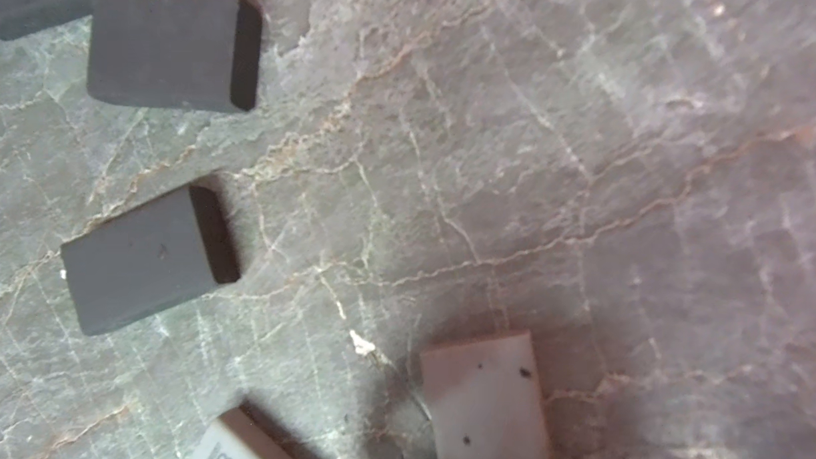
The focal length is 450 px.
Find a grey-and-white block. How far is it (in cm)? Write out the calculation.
Location: (175, 49)
Opposite edges: (89, 45), (259, 56)
Size in pixels = √((259 − 89)² + (56 − 45)²) = 170 px
Actual size ≈ 4.6 cm
Distance = focal length × actual size / size in pixels = 450 × 4.6 / 170 = 12.2 cm
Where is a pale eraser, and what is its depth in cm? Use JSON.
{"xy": [481, 385], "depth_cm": 10.0}
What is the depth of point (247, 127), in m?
0.12
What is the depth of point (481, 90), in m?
0.11
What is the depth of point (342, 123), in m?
0.11
